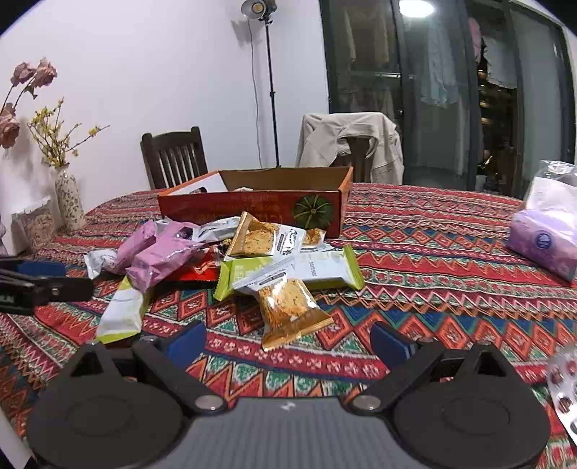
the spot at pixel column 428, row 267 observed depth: 0.29m.
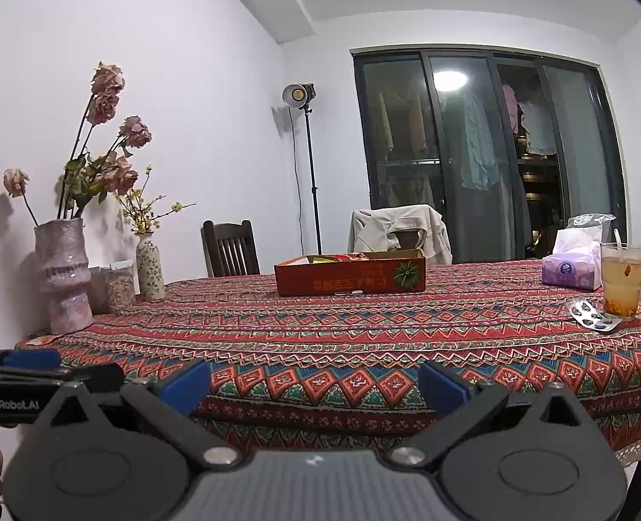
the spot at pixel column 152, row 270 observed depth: 0.80m.
